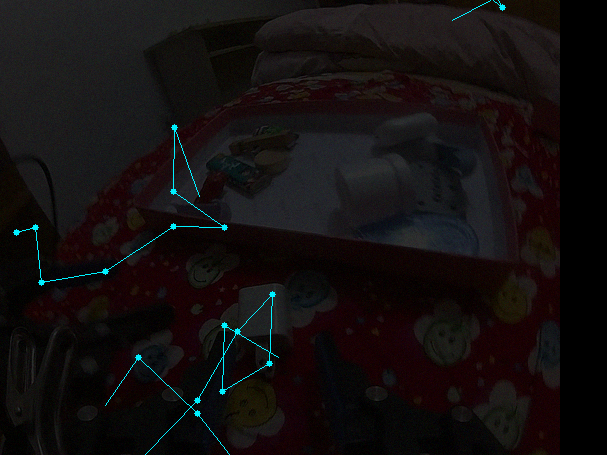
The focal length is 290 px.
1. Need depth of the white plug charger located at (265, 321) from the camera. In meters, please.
Somewhere near 0.132 m.
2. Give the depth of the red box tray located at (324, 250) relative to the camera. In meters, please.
0.164 m from the camera.
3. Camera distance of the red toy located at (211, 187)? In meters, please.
Looks like 0.242 m.
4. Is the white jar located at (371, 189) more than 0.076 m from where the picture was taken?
Yes.
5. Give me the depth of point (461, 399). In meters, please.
Maybe 0.100 m.
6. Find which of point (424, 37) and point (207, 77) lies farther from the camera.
Point (207, 77), by depth.
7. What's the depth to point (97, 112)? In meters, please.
Roughly 1.118 m.
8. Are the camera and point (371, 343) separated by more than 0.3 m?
No.
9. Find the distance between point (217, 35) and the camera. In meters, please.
Depth: 1.317 m.
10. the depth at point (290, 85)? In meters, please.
Its depth is about 0.557 m.
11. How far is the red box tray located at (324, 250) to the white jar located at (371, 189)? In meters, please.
I'd say 0.045 m.
